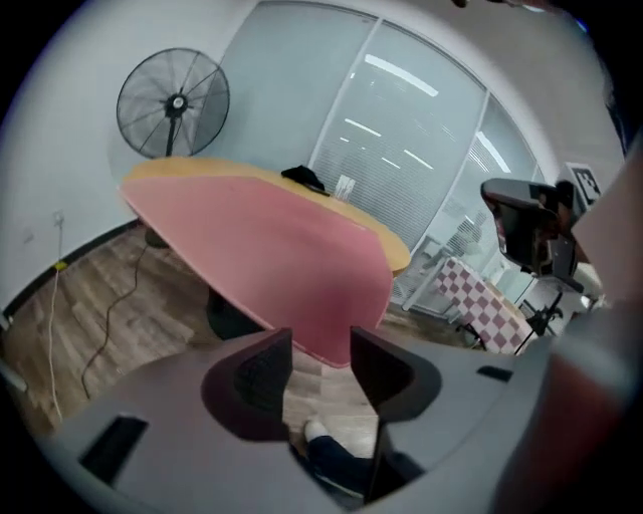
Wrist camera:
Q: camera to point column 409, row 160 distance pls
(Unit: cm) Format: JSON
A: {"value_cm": 86.7}
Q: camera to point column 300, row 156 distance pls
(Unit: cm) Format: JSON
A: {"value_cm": 90.5}
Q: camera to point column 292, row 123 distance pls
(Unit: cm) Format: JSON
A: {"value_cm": 79.4}
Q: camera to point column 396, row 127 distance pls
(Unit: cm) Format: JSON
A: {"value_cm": 76.3}
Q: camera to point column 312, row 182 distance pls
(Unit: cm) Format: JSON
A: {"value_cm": 86.3}
